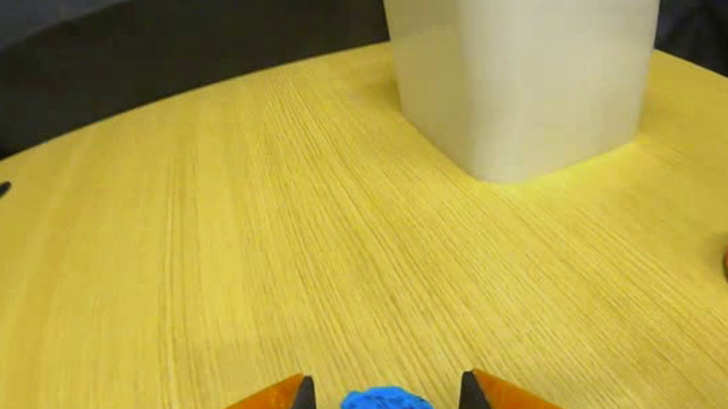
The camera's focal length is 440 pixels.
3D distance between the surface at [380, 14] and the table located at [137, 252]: 50.6 cm.
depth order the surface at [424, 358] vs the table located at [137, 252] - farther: The table located at [137, 252].
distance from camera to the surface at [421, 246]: 23.5 cm.
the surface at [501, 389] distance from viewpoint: 12.6 cm.
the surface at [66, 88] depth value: 47.7 cm.
